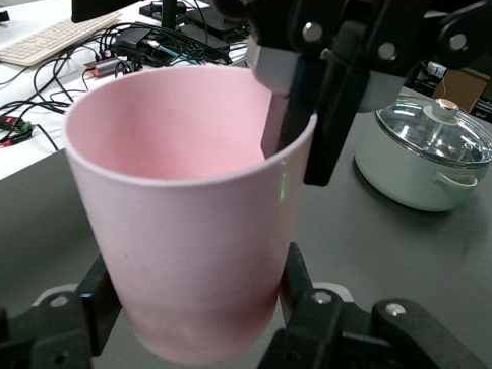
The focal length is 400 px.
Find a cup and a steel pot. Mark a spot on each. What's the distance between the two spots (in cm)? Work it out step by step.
Cup: pixel (191, 213), depth ≈ 8.8 cm
Steel pot: pixel (424, 152), depth ≈ 69.4 cm
Difference across the image ≈ 35.7 cm
Depth difference = 69.4 − 8.8 = 60.6 cm
Total distance = √(difference across the image² + depth difference²) = √(35.7² + 60.6²) = 70.3 cm
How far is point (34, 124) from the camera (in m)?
0.810
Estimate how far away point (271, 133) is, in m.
0.131
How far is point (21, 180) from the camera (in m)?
0.680
